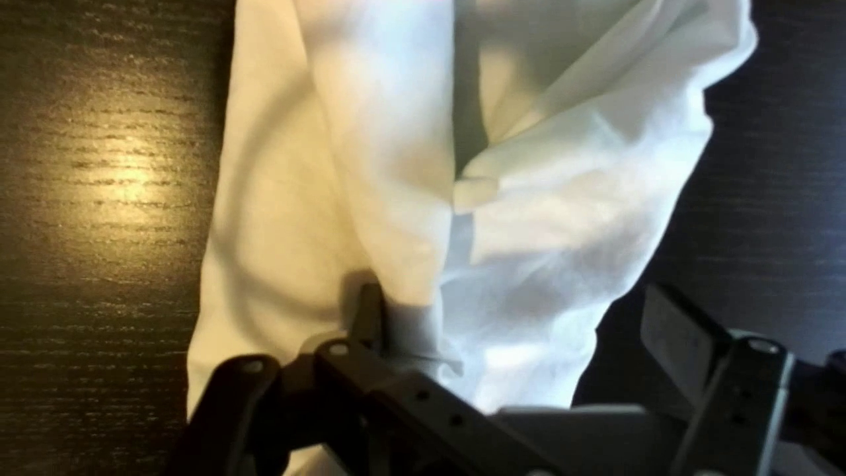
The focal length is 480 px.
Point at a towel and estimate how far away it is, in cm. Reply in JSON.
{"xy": [390, 132], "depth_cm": 13.7}
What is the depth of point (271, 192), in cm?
16.4
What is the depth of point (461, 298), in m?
0.163
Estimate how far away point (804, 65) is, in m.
0.191
